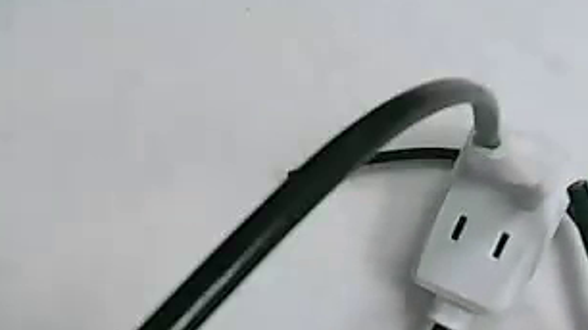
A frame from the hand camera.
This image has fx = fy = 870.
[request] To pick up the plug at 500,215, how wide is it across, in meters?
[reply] 0.030
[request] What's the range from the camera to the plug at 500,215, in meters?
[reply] 0.226
